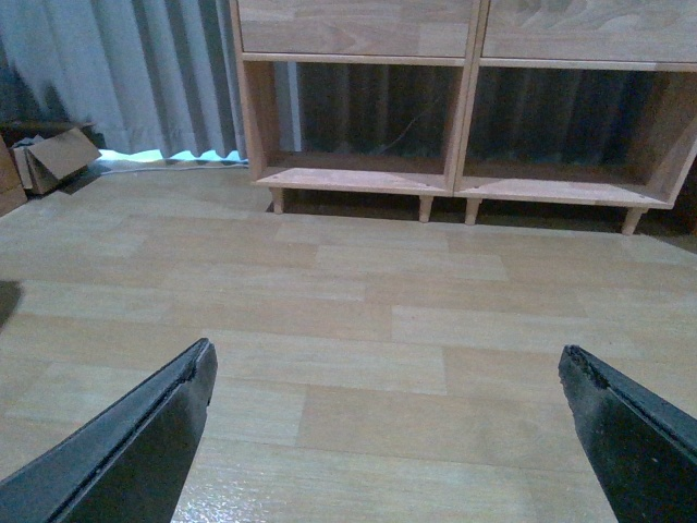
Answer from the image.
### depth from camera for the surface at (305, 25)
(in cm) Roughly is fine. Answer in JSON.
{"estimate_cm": 105}

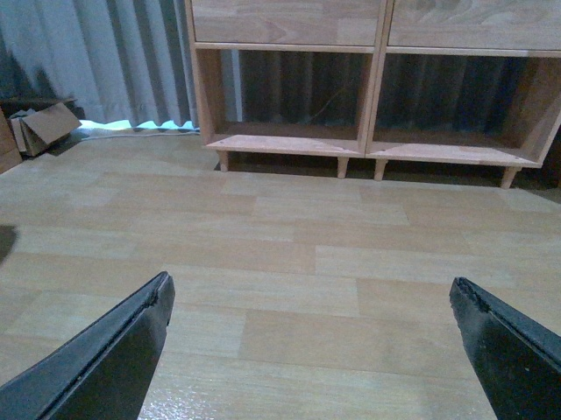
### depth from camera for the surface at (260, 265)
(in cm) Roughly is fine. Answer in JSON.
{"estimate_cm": 89}

